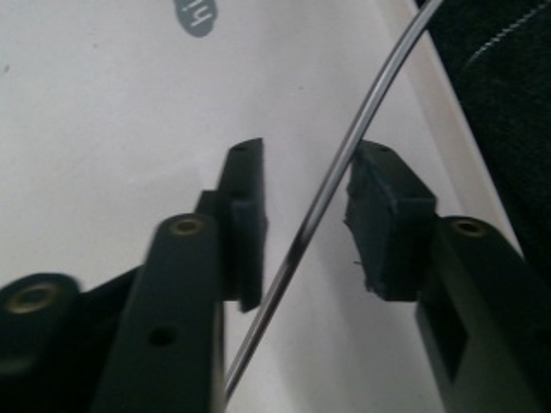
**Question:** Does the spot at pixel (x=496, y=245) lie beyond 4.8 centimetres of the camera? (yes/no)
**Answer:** Yes.

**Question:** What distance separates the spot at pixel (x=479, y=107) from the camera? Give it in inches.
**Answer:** 6.5 inches.

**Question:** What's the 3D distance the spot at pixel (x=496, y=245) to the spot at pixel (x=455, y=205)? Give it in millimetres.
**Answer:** 80 millimetres.

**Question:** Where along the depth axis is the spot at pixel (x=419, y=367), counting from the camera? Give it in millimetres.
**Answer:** 144 millimetres.

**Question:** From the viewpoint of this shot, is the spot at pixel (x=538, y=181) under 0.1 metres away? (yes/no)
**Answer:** No.

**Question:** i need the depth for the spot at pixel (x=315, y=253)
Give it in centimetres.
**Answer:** 15.3 centimetres.

